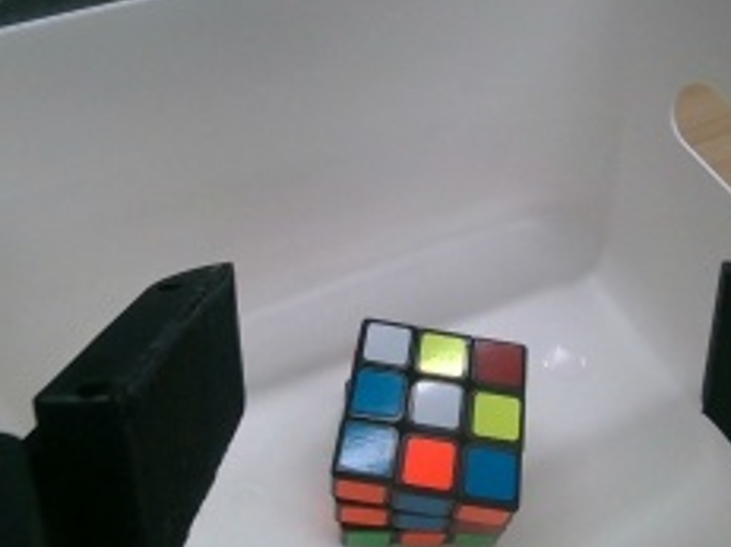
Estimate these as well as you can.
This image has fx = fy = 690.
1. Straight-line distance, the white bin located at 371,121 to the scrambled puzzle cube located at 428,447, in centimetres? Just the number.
12
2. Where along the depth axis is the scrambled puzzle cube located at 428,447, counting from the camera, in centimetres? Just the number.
21
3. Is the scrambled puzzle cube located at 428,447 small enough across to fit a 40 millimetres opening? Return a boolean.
False
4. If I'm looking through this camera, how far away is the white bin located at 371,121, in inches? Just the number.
10
